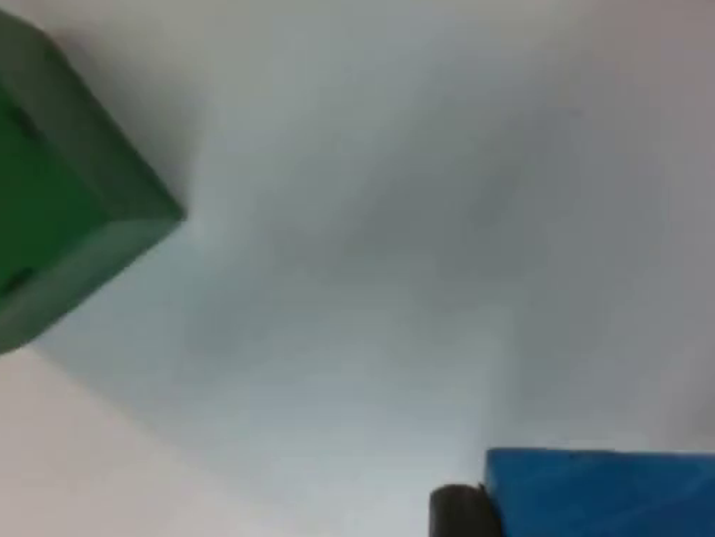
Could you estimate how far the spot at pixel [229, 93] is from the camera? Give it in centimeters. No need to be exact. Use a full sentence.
Measured from the camera, the spot at pixel [229, 93] is 19 cm away.
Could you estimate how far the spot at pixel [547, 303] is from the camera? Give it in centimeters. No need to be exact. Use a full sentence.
Measured from the camera, the spot at pixel [547, 303] is 18 cm away.
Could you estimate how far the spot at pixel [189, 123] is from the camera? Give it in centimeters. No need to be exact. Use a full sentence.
Measured from the camera, the spot at pixel [189, 123] is 19 cm away.
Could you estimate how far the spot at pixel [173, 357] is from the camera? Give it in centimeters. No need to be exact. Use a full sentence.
Measured from the camera, the spot at pixel [173, 357] is 19 cm away.
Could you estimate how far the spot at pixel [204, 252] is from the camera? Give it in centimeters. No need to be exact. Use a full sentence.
Measured from the camera, the spot at pixel [204, 252] is 19 cm away.
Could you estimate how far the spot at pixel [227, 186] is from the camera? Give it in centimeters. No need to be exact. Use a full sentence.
Measured from the camera, the spot at pixel [227, 186] is 19 cm away.
